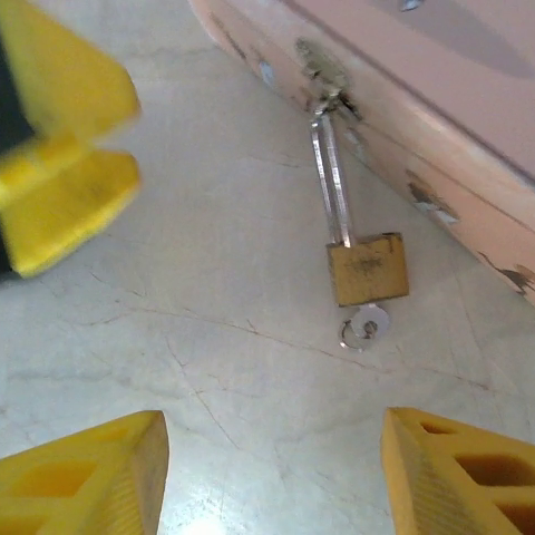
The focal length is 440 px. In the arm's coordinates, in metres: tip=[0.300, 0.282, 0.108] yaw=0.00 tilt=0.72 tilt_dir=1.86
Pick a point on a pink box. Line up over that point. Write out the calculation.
Pink box: at (494, 167)
Where the gripper would land: (328, 400)
Error right in the picture ≈ 0.052 m
Error up in the picture ≈ 0.060 m
Picture right, in the arm's axes = (cos(yaw), sin(yaw)) = (cos(0.00), sin(0.00)) = (1.000, 0.000)
Picture up, in the arm's axes = (-sin(yaw), cos(yaw)) = (0.000, 1.000)
Move = error right * picture right + error up * picture up = 0.052 * (1.000, 0.000) + 0.060 * (0.000, 1.000) = (0.052, 0.060) m
Goal = tip + move = (0.300, 0.282) + (0.052, 0.060) = (0.352, 0.342) m
Length of the move = sqrt(0.052^2 + 0.060^2) = 0.079 m
Lined up to begin with (within 0.02 m)? 0.079 >= 0.02, so no
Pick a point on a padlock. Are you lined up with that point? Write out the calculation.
Padlock: at (368, 269)
Where the gripper would land: (328, 400)
Error right in the picture ≈ 0.020 m
Error up in the picture ≈ 0.051 m
Picture right, in the arm's axes = (cos(yaw), sin(yaw)) = (cos(0.00), sin(0.00)) = (1.000, 0.000)
Picture up, in the arm's axes = (-sin(yaw), cos(yaw)) = (0.000, 1.000)
Move = error right * picture right + error up * picture up = 0.020 * (1.000, 0.000) + 0.051 * (0.000, 1.000) = (0.020, 0.051) m
Goal = tip + move = (0.300, 0.282) + (0.020, 0.051) = (0.320, 0.333) m
Length of the move = sqrt(0.020^2 + 0.051^2) = 0.055 m
Lined up (within 0.02 m)? 0.055 >= 0.02, so no
